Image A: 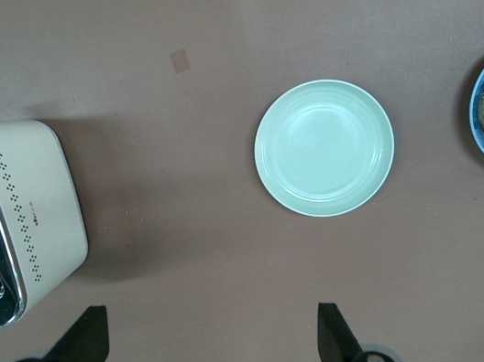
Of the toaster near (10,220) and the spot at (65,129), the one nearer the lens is the toaster near (10,220).
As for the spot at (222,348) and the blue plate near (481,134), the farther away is the spot at (222,348).
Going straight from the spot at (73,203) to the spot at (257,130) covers 303 mm.
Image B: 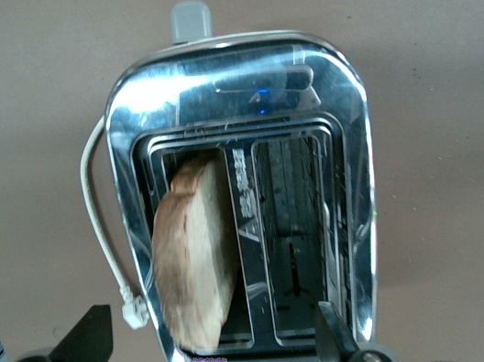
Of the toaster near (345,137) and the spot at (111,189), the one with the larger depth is the spot at (111,189).
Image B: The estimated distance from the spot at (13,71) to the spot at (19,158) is 97 mm.
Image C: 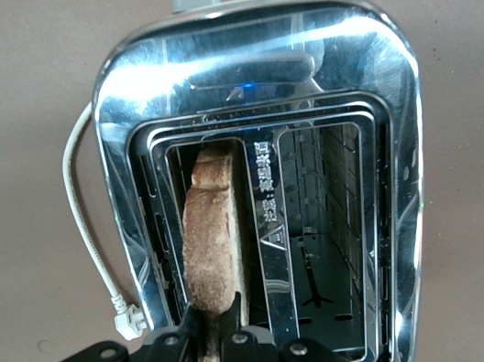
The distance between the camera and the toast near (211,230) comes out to 139 mm.
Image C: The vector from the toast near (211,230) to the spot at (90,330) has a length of 374 mm.
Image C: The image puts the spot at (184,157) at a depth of 169 mm.
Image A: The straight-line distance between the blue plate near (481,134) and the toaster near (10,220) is 632 mm.
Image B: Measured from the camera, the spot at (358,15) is 335 mm away.
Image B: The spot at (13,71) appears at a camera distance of 369 mm.
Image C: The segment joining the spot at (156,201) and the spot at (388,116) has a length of 114 mm.
